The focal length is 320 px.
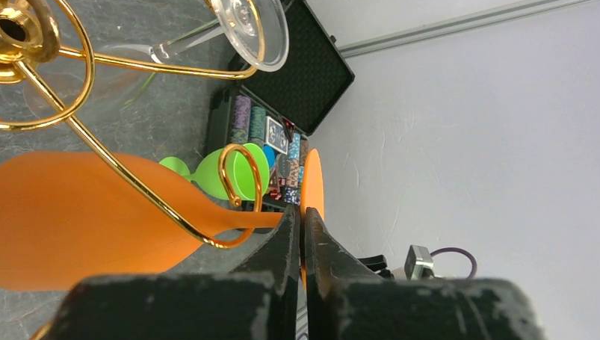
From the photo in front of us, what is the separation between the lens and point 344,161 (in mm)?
922

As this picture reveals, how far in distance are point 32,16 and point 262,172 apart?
1.351 feet

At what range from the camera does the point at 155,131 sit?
522 millimetres

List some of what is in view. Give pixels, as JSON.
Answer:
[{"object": "gold hook", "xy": [237, 147]}, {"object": "clear glass", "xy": [244, 22]}]

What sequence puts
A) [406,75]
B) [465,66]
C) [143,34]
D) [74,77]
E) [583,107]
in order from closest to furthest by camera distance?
1. [74,77]
2. [143,34]
3. [583,107]
4. [465,66]
5. [406,75]

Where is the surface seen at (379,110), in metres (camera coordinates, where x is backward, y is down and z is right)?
(-0.881, -0.162, 0.218)

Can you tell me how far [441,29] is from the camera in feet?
2.617

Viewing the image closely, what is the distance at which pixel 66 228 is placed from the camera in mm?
144

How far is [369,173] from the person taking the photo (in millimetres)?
885

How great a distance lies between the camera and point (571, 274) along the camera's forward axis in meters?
0.665

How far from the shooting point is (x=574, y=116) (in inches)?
26.62

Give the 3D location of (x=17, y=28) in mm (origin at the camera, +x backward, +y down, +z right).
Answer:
(-95, -41, -82)

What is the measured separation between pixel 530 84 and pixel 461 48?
18.0 centimetres

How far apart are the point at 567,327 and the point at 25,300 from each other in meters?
0.944

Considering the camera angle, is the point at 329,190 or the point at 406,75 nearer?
the point at 406,75

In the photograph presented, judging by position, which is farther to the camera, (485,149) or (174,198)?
(485,149)

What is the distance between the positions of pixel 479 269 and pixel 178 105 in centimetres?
74.7

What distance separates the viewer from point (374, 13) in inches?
29.59
